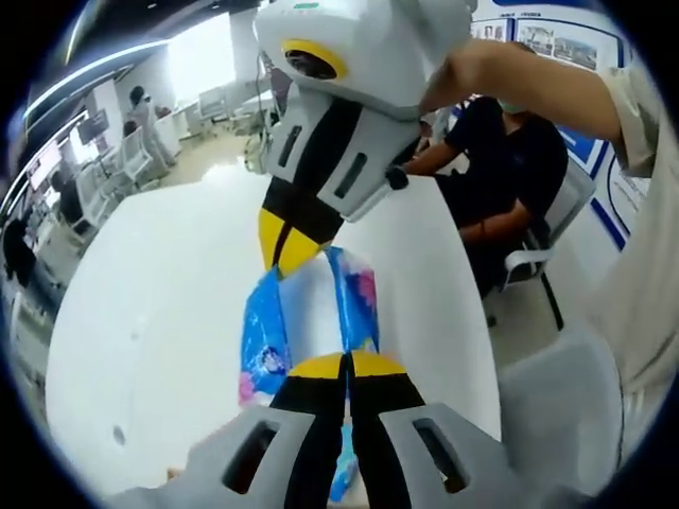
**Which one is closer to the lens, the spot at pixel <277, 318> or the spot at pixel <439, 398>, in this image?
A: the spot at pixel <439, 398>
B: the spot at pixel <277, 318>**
B

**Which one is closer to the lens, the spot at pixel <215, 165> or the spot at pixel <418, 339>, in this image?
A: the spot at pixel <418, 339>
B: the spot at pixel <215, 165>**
A

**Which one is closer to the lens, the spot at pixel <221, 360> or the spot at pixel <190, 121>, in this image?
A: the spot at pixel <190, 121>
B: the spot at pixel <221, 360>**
B

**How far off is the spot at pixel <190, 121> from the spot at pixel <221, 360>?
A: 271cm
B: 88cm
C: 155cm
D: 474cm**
D

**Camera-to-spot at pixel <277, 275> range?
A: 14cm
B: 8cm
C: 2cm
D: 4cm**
A

